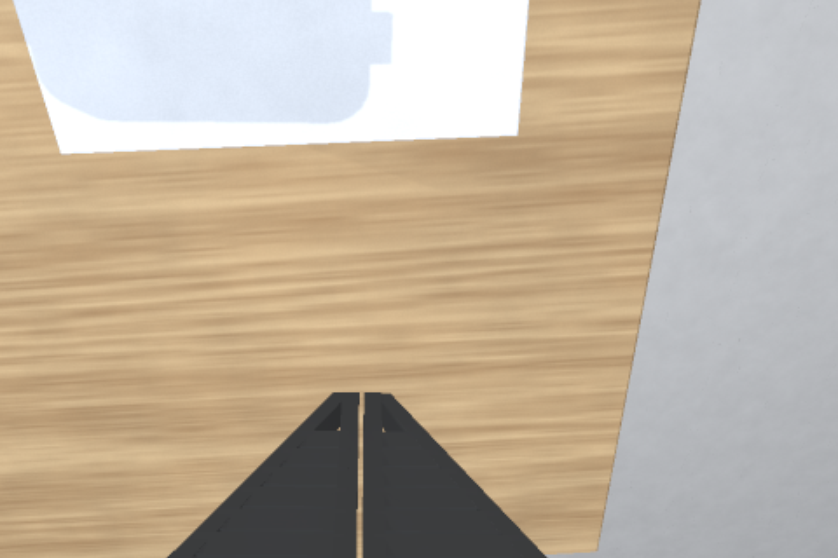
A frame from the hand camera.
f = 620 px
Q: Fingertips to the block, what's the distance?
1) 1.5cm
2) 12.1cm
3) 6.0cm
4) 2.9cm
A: 2
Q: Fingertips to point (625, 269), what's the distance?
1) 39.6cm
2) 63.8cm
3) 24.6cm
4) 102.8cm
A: 3
